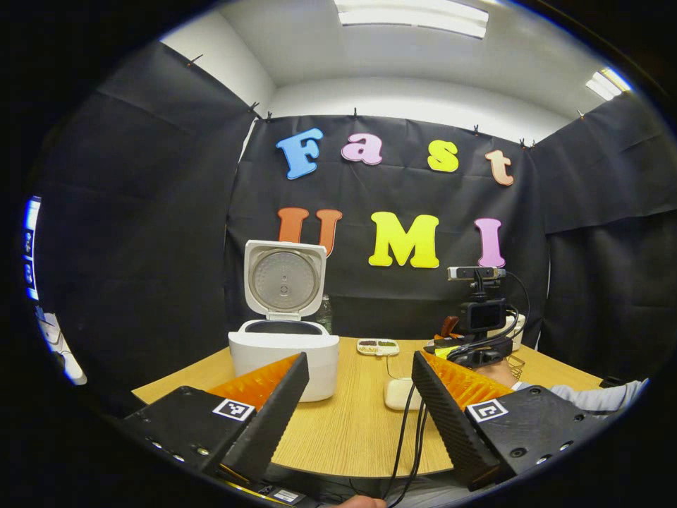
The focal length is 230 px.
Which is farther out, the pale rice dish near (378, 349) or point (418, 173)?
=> Point (418, 173)
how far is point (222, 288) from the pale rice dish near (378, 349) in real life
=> 797mm
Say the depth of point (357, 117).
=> 1092mm
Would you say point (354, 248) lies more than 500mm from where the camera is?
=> Yes
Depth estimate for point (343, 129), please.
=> 1094mm
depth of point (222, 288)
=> 1009mm
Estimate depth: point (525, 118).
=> 892mm
